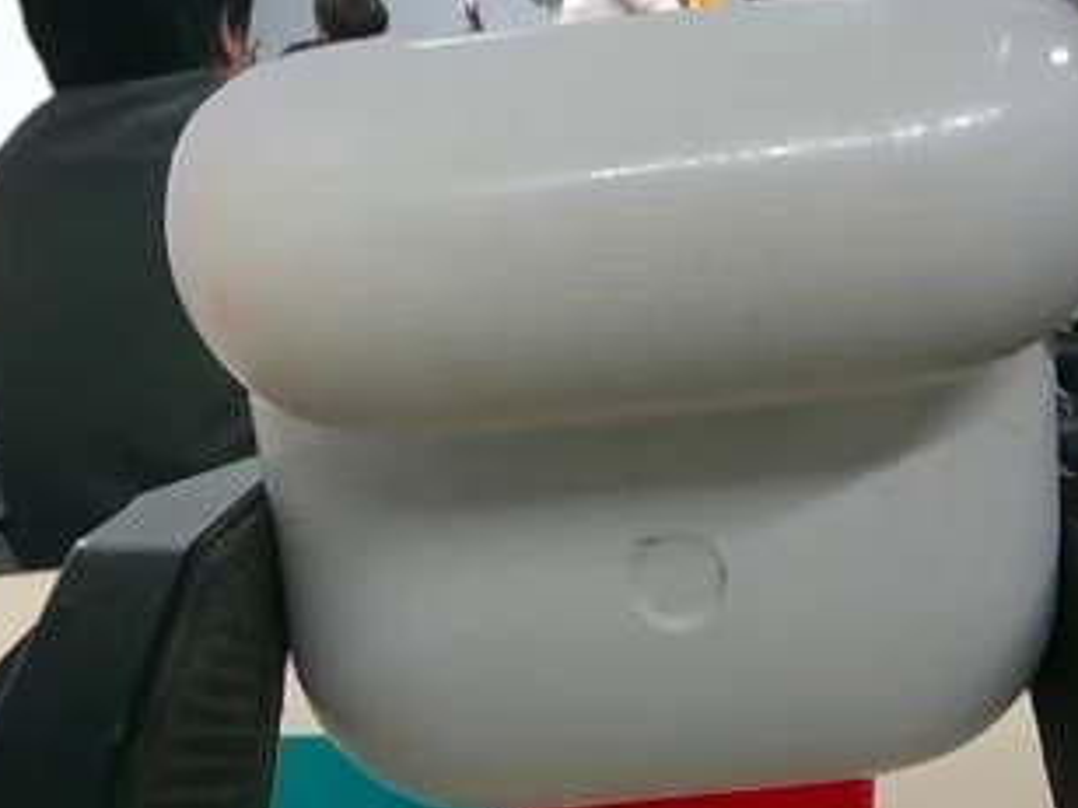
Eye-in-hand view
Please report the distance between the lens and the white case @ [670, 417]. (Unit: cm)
8.3 cm
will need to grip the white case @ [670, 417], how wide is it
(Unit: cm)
5.0 cm
